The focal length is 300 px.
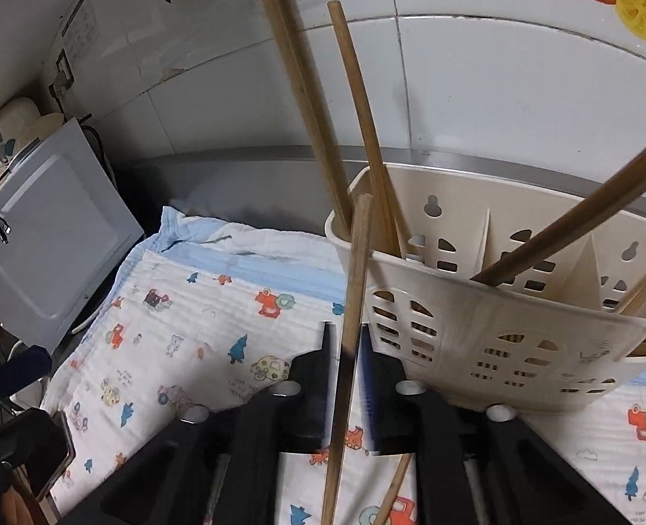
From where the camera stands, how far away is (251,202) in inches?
12.54

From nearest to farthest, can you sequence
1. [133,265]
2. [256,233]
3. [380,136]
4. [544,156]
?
[544,156]
[380,136]
[256,233]
[133,265]

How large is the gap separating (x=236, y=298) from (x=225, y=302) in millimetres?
14

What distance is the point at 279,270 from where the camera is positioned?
31.2 centimetres

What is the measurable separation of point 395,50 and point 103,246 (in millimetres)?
470

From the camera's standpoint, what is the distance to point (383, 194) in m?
0.148

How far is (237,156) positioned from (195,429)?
280 mm

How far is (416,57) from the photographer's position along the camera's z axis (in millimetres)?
160

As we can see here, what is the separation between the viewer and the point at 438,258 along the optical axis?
17.1cm

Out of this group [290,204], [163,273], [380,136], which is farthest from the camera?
[163,273]

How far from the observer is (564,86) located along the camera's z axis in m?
0.117

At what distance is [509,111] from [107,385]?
47.4cm

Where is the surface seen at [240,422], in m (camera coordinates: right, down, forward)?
(-0.021, 0.040, 0.065)

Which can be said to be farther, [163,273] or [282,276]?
[163,273]

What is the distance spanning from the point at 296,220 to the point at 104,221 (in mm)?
325

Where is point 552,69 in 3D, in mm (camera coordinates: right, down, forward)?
(144, -124, 114)

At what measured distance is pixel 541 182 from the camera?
0.546ft

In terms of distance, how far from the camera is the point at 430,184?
0.144 meters

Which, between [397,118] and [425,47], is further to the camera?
[397,118]

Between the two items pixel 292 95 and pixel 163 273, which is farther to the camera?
pixel 163 273

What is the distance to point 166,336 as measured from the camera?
0.961 feet

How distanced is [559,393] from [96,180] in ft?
1.874

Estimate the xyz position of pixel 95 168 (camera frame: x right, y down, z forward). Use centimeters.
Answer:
(-34.8, -13.8, 33.4)
